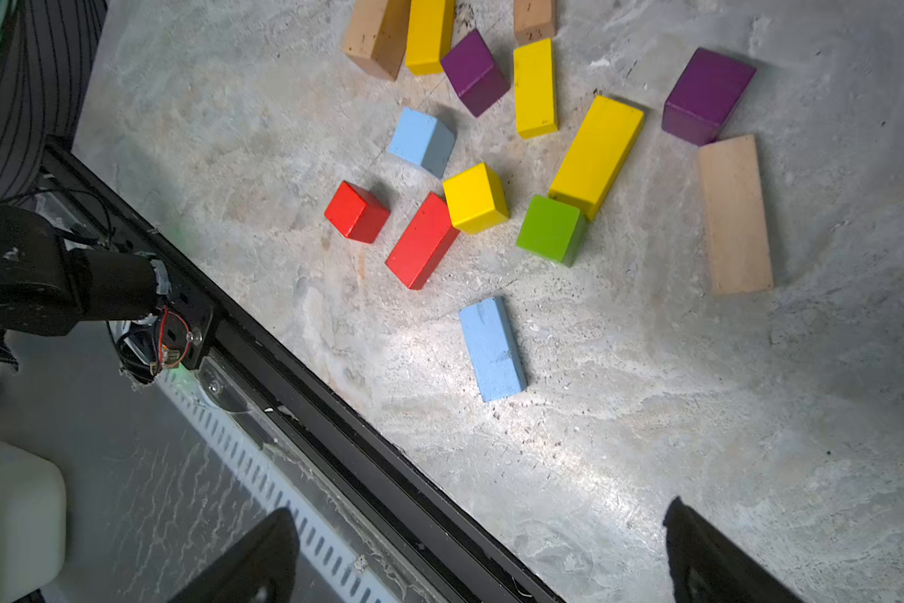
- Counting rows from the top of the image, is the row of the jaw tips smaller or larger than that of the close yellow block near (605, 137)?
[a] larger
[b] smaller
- [a]
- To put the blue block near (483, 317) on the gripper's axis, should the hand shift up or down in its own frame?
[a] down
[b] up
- [a]
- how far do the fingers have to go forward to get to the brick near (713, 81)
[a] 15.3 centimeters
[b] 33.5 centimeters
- [a]
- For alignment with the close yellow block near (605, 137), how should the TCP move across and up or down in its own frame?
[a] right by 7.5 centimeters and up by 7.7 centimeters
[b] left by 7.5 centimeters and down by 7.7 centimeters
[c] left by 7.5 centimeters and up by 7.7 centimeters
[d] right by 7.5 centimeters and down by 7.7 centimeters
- [a]
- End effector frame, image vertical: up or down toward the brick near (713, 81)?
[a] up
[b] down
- [a]
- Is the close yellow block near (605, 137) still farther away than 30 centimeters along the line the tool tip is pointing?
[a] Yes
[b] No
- [b]
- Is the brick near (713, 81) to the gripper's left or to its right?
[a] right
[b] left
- [a]
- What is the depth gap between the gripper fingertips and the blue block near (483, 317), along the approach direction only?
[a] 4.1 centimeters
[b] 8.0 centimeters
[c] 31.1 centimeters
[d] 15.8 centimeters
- [d]
